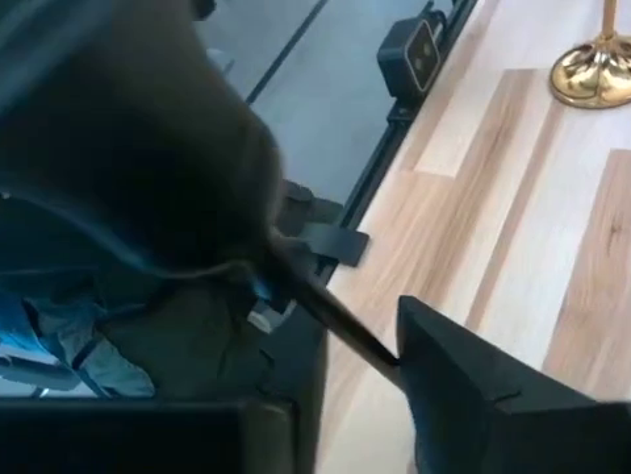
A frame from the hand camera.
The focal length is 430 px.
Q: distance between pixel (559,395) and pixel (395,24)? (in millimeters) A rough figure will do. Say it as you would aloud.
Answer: Three hundred thirty-five millimetres
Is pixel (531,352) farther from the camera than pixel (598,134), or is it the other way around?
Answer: Pixel (598,134)
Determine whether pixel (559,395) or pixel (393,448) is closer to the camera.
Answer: Pixel (559,395)
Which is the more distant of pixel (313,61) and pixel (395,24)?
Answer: Pixel (313,61)
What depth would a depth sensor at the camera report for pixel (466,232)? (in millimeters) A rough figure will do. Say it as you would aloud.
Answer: Two hundred sixty-eight millimetres
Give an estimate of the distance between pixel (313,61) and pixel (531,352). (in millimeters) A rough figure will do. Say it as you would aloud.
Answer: One thousand nine hundred seventy millimetres
